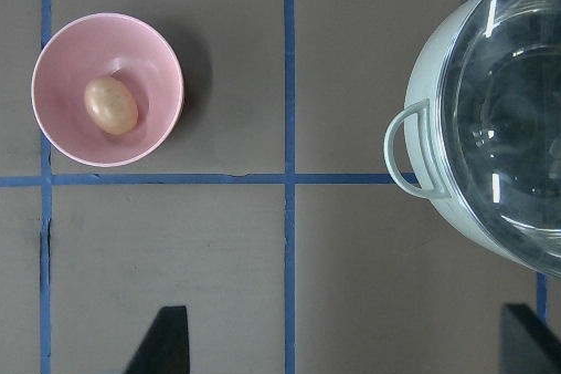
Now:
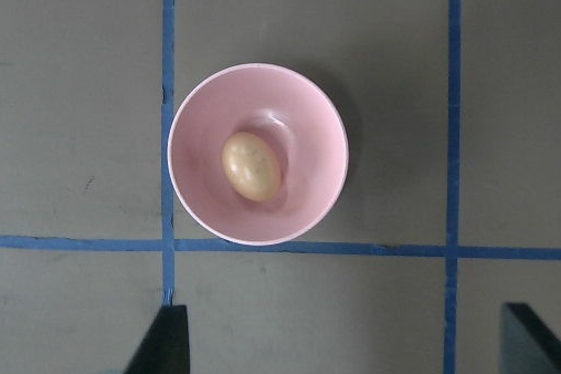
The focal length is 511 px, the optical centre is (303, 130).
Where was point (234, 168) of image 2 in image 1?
[94, 107]
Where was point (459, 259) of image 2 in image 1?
[296, 185]
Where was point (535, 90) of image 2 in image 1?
[356, 39]
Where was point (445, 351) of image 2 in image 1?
[286, 266]
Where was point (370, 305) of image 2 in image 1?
[221, 228]
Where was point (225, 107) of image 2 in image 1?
[90, 56]
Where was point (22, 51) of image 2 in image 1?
out of view
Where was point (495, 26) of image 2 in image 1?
out of view
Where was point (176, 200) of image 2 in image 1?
[53, 140]
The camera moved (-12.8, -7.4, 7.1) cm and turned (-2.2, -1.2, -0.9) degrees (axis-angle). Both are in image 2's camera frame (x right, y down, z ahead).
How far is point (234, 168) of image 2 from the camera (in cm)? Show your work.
In image 1: (94, 107)
Lens distortion: small
Without the rotation = (94, 107) rotated by (2.2, 1.2, 0.9) degrees = (106, 84)
Disparity in x = 106 - 234 = -128 px
Pixels from centre = 106 - 303 = -197 px
Depth = (focal length * move right - pixels from centre * move ahead) / disparity = (511 * (-12.8) - (-197) * 7.1) / (-128) = (-6540.8 - (-1398.7)) / (-128) = -5142.1 / (-128) = 40.2 cm
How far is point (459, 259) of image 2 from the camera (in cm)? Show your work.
In image 1: (296, 185)
Lens distortion: small
Without the rotation = (296, 185) rotated by (2.2, 1.2, 0.9) degrees = (306, 165)
Disparity in x = 306 - 459 = -153 px
Pixels from centre = 306 - 303 = 3 px
Depth = (focal length * move right - pixels from centre * move ahead) / disparity = (511 * (-12.8) - 3 * 7.1) / (-153) = (-6540.8 - 21.3) / (-153) = -6562.1 / (-153) = 42.9 cm
